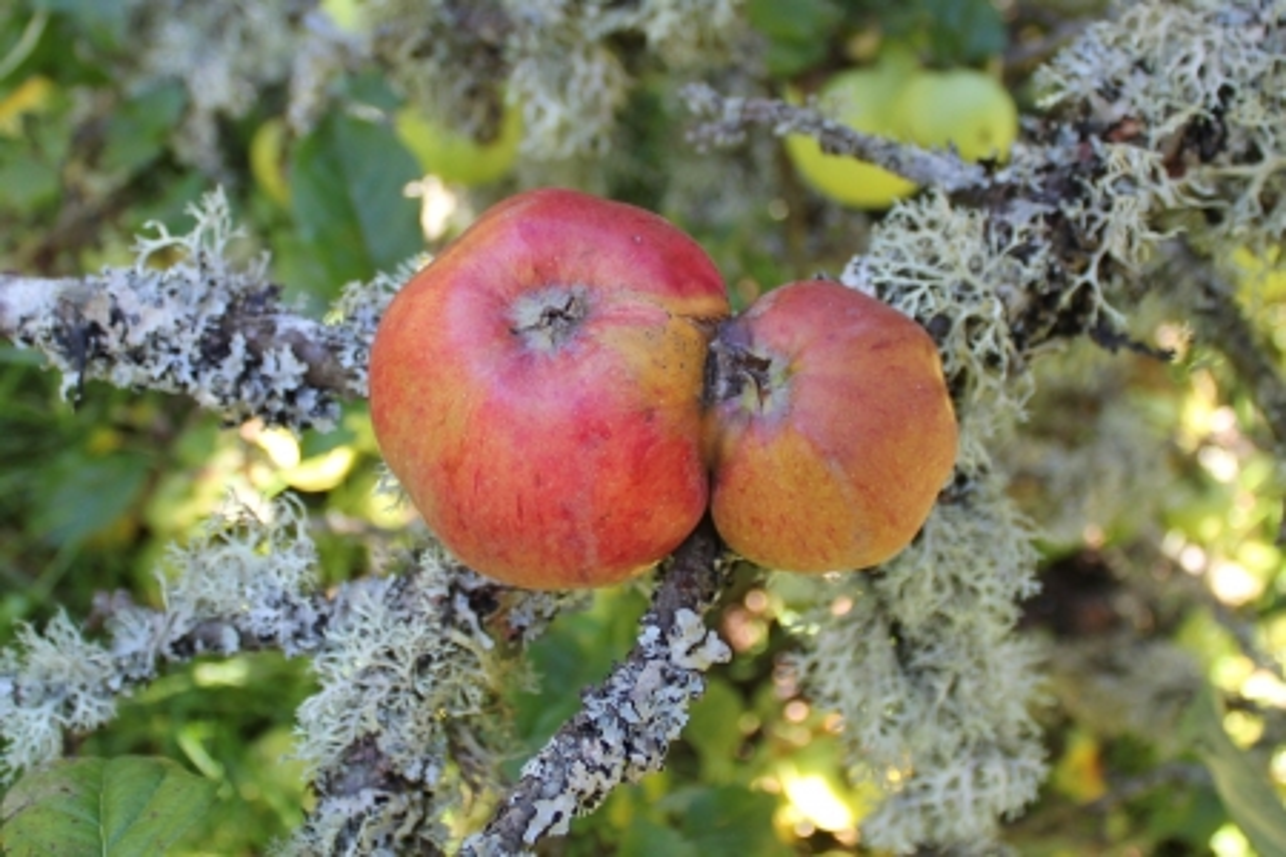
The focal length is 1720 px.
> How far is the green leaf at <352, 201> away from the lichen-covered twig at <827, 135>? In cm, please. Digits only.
14.3
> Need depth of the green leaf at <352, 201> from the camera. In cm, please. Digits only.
45.2
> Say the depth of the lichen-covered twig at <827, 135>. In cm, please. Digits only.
36.7
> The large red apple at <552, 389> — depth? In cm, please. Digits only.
29.3
